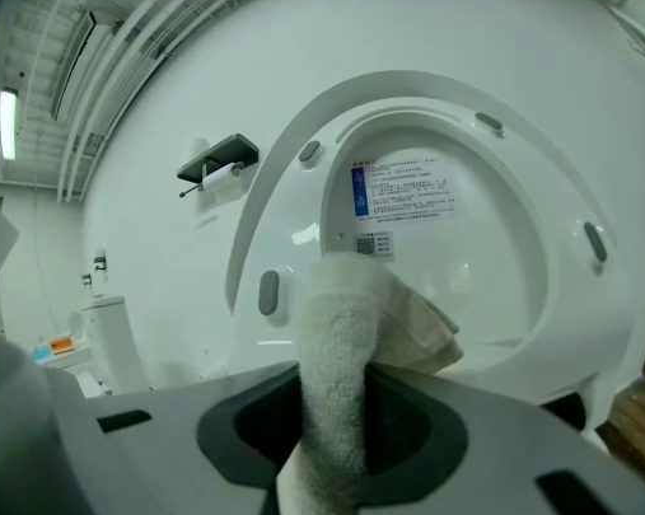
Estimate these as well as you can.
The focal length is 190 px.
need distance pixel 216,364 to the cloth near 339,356 0.724 m
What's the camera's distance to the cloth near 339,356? 0.083 m
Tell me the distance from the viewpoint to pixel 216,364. 0.590 m
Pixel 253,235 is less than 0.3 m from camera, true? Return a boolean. True
